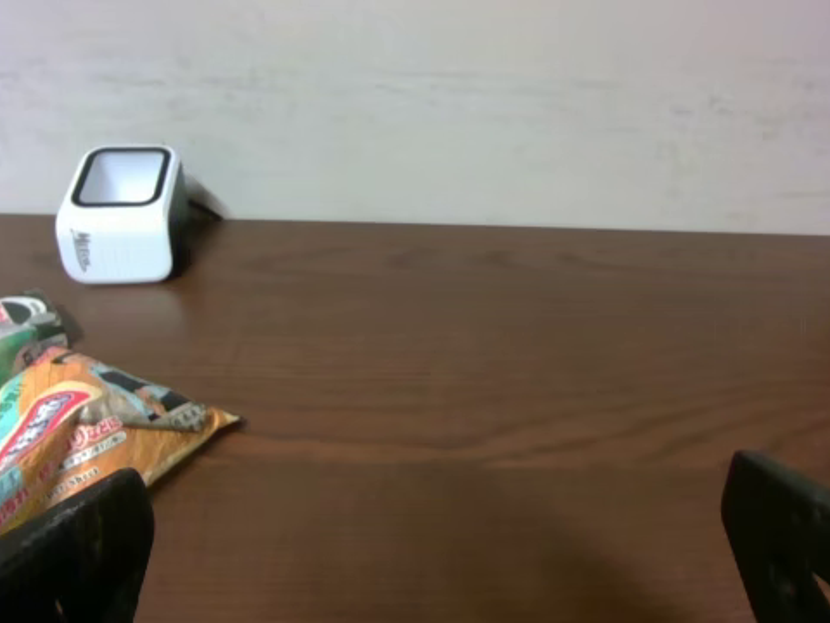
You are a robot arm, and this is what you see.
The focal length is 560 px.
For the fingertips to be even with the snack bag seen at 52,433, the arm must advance 14.6 centimetres.
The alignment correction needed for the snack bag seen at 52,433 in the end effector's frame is 18.1 centimetres to the left and 9.5 centimetres down.
